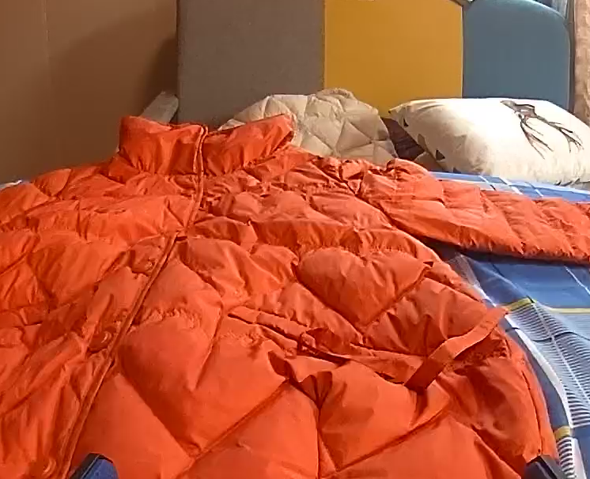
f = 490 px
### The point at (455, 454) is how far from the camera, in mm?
about 166 millimetres

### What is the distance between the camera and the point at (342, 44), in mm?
about 1195 millimetres

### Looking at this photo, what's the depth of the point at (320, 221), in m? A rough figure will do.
about 0.39 metres

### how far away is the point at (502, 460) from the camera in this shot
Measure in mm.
about 164 millimetres

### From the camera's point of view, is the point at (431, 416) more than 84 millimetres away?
yes

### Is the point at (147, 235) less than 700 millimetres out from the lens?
yes

